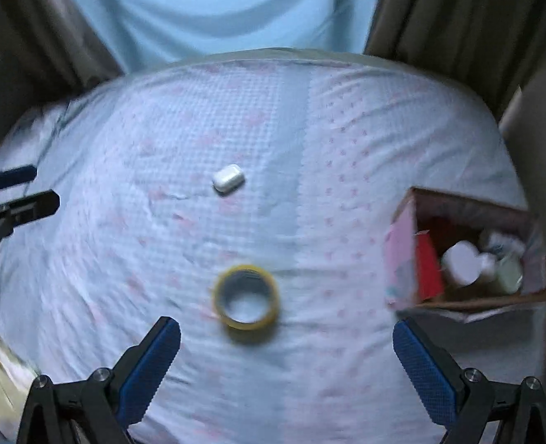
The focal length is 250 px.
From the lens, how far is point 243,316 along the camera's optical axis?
366 mm

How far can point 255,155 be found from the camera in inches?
19.20

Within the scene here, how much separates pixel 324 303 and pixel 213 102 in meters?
0.521

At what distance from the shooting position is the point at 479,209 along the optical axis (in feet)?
1.021

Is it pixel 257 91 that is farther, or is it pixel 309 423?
pixel 257 91

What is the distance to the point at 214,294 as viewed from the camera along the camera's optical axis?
35.1 centimetres

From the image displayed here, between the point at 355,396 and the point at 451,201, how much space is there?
1.077 feet

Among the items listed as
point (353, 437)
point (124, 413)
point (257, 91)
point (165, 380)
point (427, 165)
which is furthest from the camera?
point (257, 91)

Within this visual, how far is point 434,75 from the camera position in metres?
0.573

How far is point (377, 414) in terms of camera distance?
0.895ft

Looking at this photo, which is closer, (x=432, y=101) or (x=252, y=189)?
(x=252, y=189)

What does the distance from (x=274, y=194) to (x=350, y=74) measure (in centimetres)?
41.6

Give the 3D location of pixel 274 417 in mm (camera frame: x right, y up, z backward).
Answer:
(-2, -284, -290)

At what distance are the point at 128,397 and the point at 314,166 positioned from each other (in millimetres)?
455

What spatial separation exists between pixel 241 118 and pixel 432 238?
18.05 inches

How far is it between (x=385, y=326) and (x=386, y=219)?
0.180 metres

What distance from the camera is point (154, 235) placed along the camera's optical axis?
1.440 ft

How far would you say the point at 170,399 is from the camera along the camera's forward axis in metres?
0.311

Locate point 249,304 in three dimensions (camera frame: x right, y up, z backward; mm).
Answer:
(-37, -126, -374)

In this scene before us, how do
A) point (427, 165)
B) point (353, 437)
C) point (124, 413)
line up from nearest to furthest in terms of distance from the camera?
point (124, 413)
point (353, 437)
point (427, 165)

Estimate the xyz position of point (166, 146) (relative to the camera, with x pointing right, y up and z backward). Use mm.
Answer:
(-244, 178, -527)

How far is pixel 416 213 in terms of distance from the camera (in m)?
0.360
